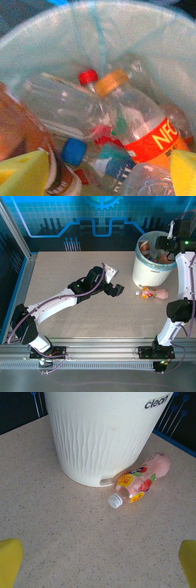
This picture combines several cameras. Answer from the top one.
In which direction and by how much should the end effector translate sideways to align with the brown bottle at (3, 131)? Answer in metres.
0.080 left
how much further does the gripper need to advance to be level with the brown bottle at (3, 131)
Answer in metres. Leave out the unit.
0.044
